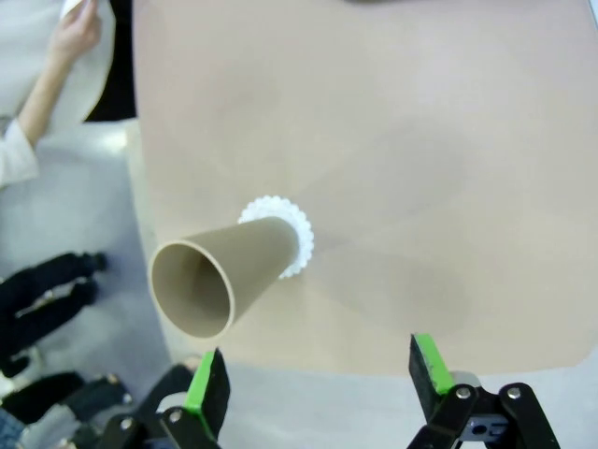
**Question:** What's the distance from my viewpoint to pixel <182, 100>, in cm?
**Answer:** roughly 40.0 cm

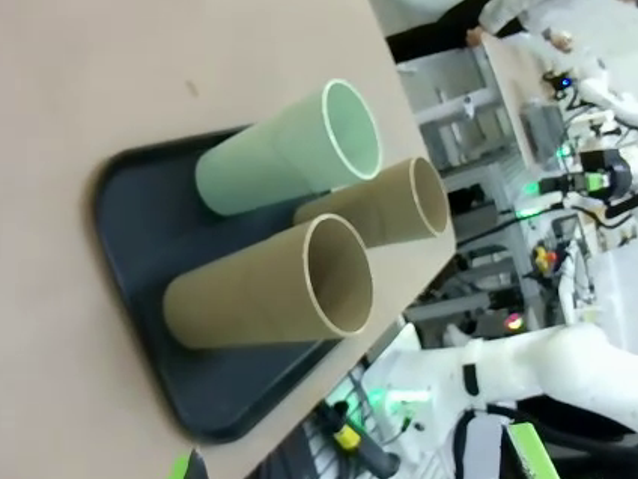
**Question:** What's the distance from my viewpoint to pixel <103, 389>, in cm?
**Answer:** roughly 37.5 cm

